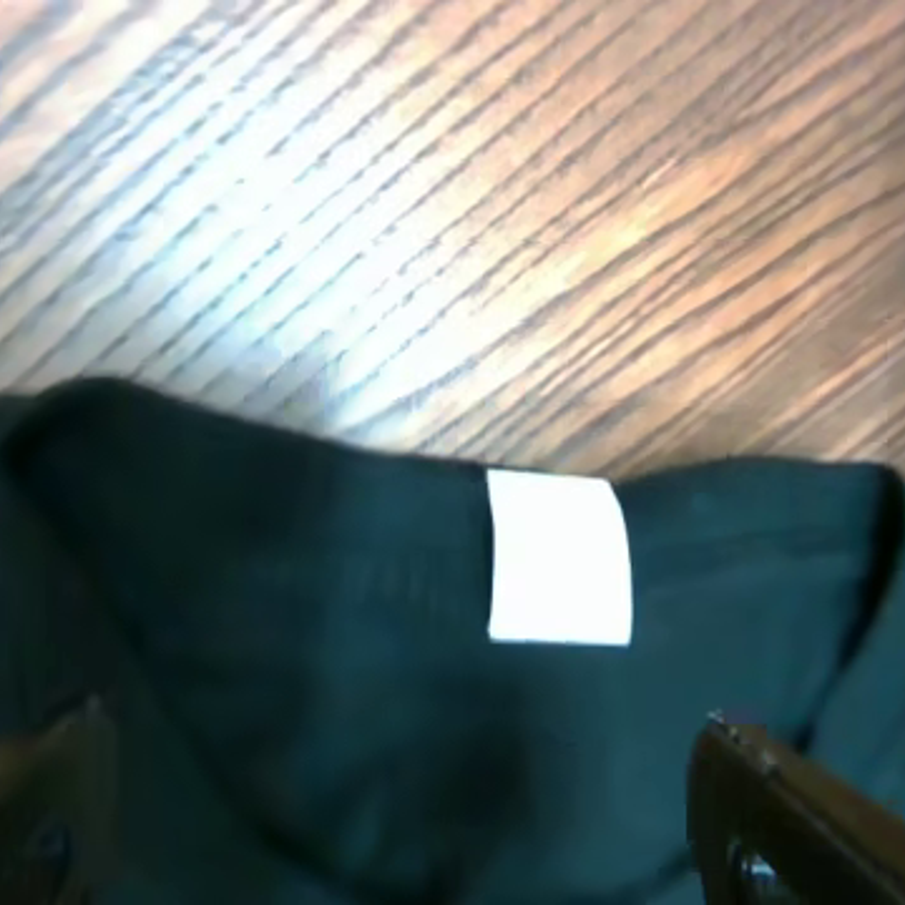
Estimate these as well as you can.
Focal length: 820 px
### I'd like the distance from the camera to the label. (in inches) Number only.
7.2

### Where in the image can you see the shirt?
(307,657)

